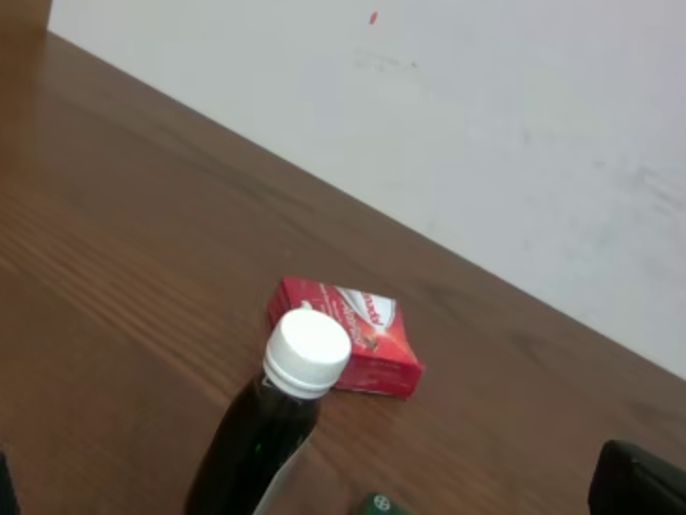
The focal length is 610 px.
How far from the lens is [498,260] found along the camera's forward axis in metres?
0.632

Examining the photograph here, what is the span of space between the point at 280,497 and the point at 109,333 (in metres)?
0.133

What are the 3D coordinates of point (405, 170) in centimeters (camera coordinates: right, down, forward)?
(6.1, -8.8, 62.8)

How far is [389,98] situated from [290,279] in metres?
0.275

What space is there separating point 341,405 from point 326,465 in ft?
0.165

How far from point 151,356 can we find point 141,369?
0.042 feet

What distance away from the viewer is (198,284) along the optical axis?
1.358 ft

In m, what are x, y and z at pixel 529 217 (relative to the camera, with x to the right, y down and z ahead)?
(0.177, -0.039, 0.607)

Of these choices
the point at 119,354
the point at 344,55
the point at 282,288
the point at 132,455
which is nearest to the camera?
the point at 132,455

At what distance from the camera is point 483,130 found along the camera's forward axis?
0.591m

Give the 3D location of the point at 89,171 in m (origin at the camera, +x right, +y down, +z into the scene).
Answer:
(-0.204, -0.069, 0.473)

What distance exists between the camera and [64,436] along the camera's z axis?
272 millimetres

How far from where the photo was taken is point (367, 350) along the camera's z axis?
371 millimetres

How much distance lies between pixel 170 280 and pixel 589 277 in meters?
0.409

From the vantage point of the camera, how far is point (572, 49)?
0.544m

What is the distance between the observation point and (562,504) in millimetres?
388

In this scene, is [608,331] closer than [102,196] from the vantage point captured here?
No

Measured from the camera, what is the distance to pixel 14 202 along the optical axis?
0.401m

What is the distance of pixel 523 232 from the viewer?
61.4 centimetres

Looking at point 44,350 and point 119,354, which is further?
point 119,354

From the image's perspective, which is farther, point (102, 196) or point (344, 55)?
point (344, 55)

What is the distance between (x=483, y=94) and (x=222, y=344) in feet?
1.164

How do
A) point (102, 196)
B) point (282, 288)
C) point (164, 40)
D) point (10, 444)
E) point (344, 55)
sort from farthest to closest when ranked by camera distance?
point (164, 40), point (344, 55), point (102, 196), point (282, 288), point (10, 444)
